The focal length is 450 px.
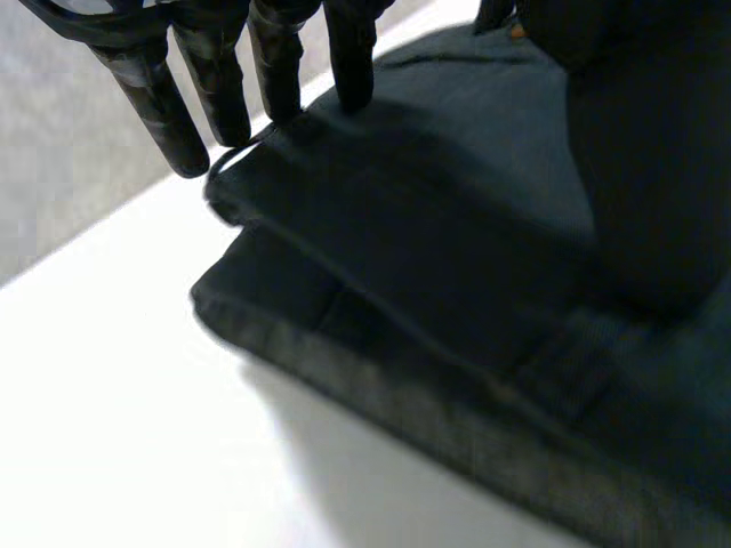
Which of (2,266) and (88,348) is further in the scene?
(2,266)

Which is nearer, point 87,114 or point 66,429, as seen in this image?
point 66,429

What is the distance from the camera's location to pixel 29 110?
1.630ft

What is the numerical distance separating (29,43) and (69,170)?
13.5 centimetres

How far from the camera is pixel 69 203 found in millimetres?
545

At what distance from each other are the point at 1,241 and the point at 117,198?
0.133 meters

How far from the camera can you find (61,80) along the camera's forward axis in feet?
1.656

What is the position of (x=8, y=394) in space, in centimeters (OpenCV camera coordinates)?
(-23.5, 7.7, 29.2)

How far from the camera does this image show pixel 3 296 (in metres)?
0.487

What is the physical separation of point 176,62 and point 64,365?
0.427 m

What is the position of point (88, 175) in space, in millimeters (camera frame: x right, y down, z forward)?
(-342, -126, 547)

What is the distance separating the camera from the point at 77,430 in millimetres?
246

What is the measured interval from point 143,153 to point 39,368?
0.354 m

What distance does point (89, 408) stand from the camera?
0.840 ft

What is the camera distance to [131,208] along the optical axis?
544 millimetres

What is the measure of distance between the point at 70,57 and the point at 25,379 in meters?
0.392

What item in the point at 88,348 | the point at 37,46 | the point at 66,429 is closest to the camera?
the point at 66,429

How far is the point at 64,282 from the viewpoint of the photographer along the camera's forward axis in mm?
432

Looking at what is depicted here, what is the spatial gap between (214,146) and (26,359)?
37.1cm

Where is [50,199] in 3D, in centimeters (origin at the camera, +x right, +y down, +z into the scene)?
(-37.9, -9.5, 53.3)

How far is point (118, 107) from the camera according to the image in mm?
543

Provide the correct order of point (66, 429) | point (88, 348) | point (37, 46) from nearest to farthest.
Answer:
point (66, 429) < point (88, 348) < point (37, 46)
